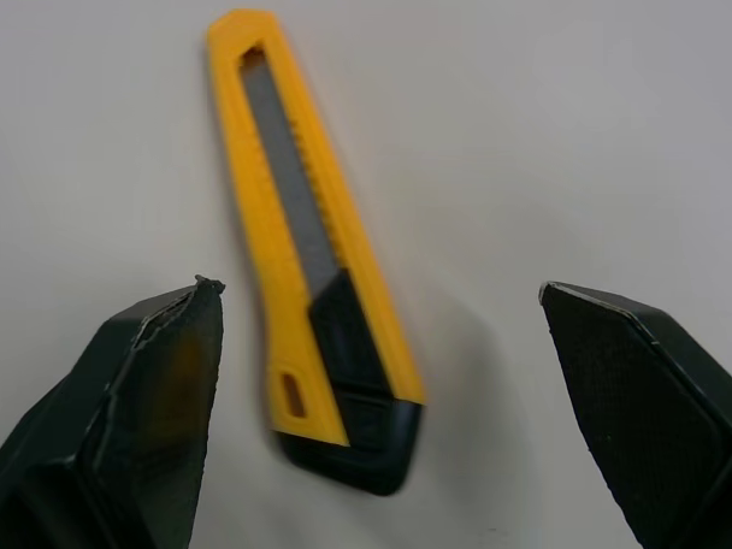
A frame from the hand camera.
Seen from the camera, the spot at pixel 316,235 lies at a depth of 129mm.
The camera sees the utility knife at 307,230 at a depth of 130mm.
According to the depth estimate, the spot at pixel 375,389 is 112mm from the camera.
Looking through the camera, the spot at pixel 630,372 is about 69mm away.
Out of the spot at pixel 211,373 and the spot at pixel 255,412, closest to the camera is the spot at pixel 211,373.
